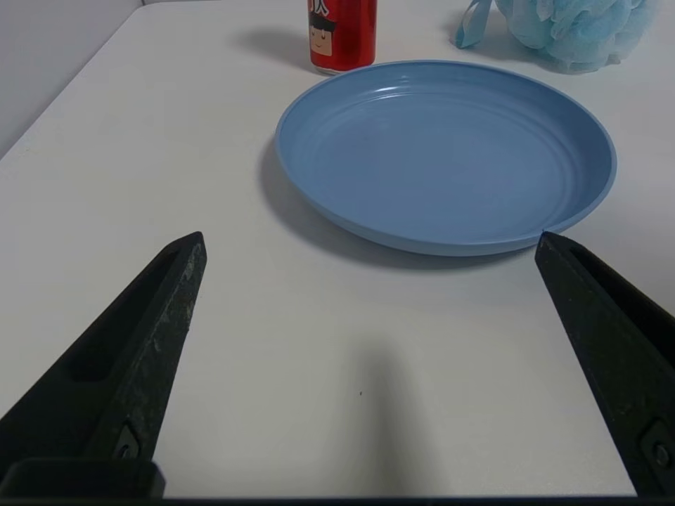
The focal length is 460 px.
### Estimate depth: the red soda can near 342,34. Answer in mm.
366

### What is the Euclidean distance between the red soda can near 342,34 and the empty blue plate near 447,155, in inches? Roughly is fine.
6

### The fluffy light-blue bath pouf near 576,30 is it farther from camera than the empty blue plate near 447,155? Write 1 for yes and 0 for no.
1

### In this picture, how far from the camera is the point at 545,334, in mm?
203

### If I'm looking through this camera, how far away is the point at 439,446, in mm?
170

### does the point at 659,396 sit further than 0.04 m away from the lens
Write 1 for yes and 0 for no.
1

